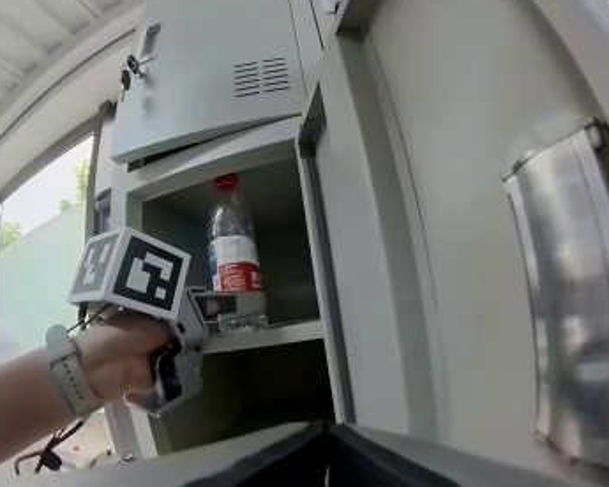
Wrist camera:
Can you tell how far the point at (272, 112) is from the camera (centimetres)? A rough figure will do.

I'd estimate 31 centimetres.

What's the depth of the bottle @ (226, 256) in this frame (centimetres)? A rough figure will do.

Approximately 33 centimetres.

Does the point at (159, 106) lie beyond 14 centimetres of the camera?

Yes.

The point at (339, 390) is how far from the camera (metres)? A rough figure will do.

Estimated at 0.23 metres.

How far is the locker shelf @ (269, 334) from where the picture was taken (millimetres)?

I'd estimate 311 millimetres.

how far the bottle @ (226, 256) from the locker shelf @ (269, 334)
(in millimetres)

It comes to 111 millimetres.

